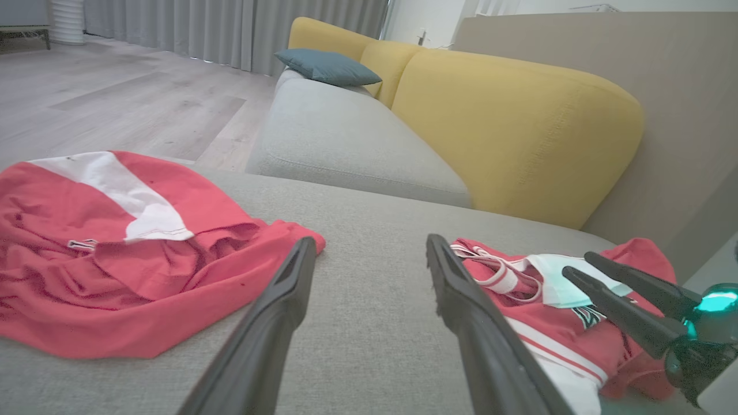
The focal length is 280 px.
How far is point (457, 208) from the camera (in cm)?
51.3
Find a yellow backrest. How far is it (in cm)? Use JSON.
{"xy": [519, 127], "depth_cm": 68.0}
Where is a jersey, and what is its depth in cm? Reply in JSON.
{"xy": [553, 322], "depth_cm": 24.6}
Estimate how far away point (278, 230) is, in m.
0.257
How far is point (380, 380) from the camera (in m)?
0.199
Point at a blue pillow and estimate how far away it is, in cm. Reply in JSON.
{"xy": [325, 65], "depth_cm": 153.1}
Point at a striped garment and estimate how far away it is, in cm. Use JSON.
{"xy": [115, 277], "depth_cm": 17.7}
